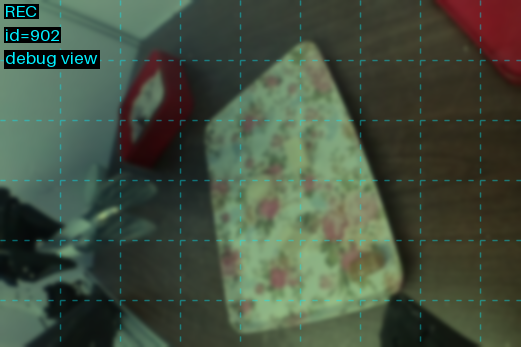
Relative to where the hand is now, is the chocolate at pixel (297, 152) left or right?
right
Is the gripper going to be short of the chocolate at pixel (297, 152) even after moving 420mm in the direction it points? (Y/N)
N.
